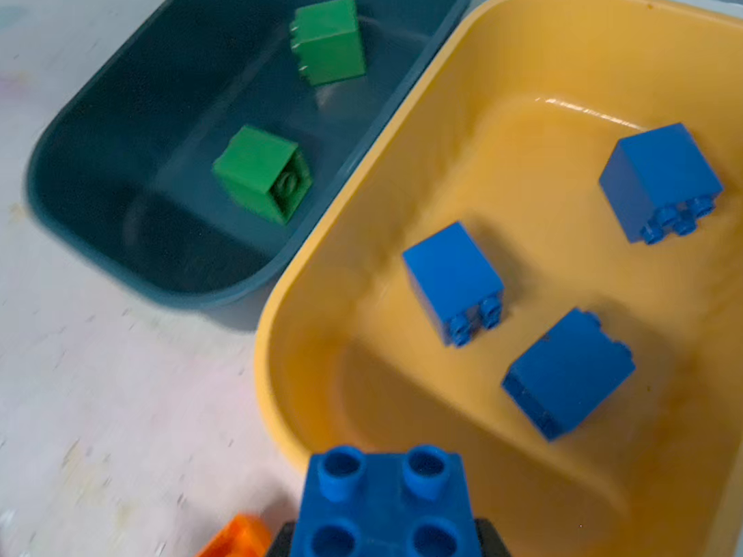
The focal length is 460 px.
Q1. To grab the green brick near (261, 168) from the side while staying clear of the blue brick near (576, 365), approach from its left or right side, camera's view?
A1. left

Q2. Is pulling the green brick near (261, 168) to the left in the photo a way to move it away from the blue brick near (576, 365)?
A2. yes

